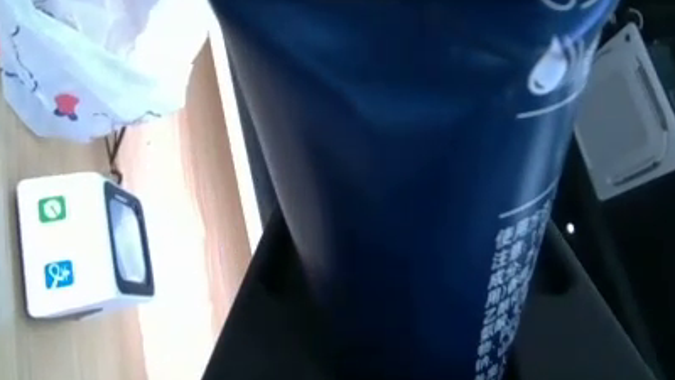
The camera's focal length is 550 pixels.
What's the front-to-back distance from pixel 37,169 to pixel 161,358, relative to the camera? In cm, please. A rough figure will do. roughly 32 centimeters
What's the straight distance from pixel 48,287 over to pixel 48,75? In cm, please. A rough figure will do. roughly 15 centimeters
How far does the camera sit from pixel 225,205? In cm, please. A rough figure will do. roughly 83 centimeters
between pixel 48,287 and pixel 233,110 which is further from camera pixel 233,110
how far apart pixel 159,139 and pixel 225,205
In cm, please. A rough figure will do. roughly 15 centimeters
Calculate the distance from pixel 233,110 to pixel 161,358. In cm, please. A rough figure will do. roughly 35 centimeters
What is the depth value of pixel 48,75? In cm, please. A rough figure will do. roughly 40 centimeters
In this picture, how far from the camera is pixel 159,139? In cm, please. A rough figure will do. roughly 86 centimeters
